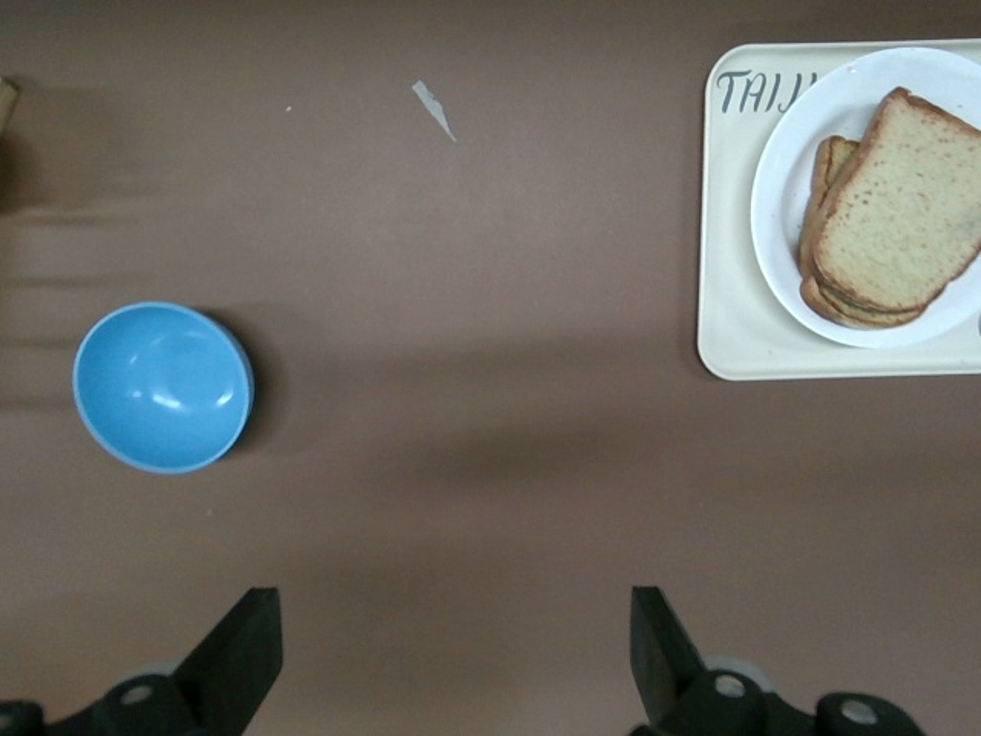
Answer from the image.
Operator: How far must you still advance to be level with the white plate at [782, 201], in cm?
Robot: Approx. 32.6 cm.
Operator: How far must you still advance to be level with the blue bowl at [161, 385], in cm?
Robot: Approx. 33.4 cm.
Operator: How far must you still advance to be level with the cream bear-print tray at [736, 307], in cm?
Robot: Approx. 34.7 cm.
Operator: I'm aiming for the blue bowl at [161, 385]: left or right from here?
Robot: Left.
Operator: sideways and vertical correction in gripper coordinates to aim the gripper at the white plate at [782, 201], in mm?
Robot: Right 240 mm / up 173 mm.
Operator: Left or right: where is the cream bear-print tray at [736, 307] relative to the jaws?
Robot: Right.
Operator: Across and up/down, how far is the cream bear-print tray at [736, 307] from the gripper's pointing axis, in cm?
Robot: Right 21.4 cm / up 8.9 cm.
